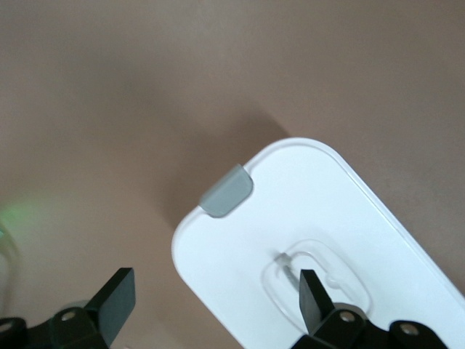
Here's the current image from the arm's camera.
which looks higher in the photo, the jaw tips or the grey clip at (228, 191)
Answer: the grey clip at (228, 191)
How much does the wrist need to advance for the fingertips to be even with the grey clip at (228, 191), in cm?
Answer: 15.0
